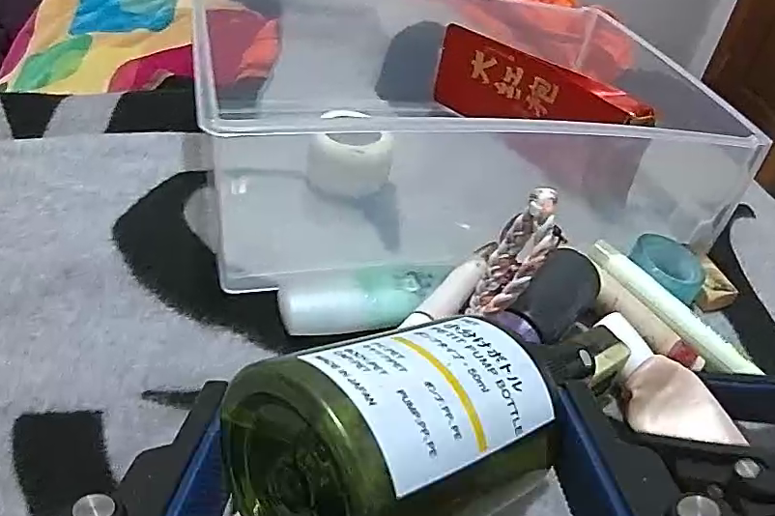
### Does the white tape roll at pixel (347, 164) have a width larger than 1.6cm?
Yes

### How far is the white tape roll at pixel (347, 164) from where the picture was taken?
7.5in

